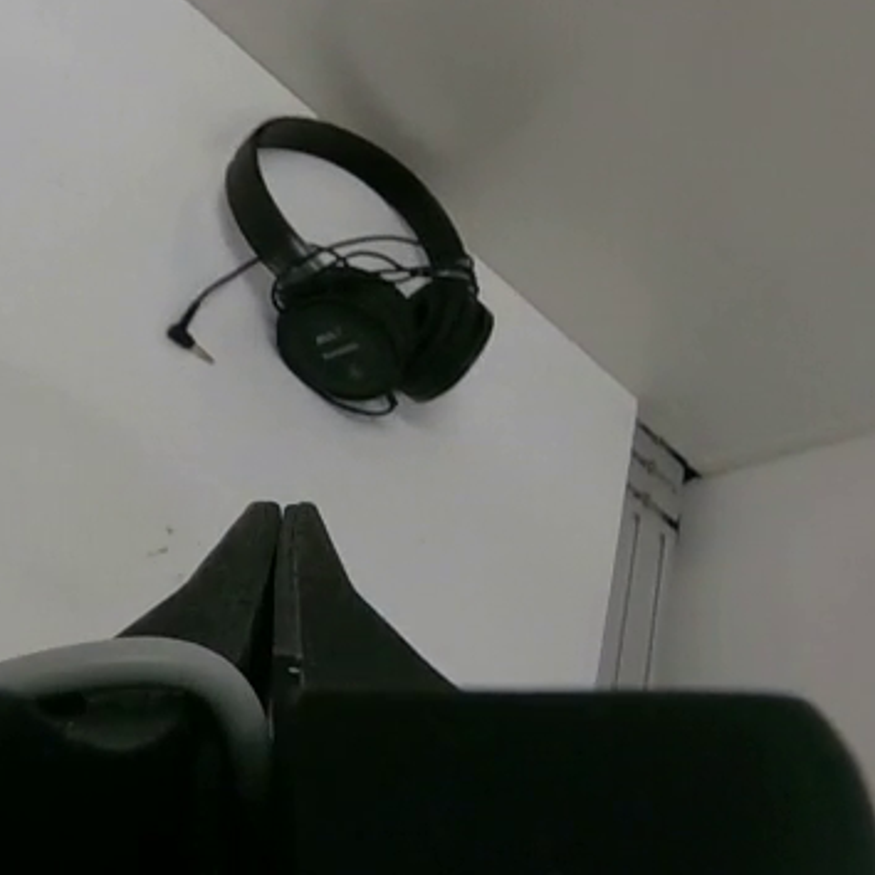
In the image, the sideways direction away from the big padded earcup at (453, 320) for the gripper is left.
The sideways direction that takes the gripper toward the headphones is right.
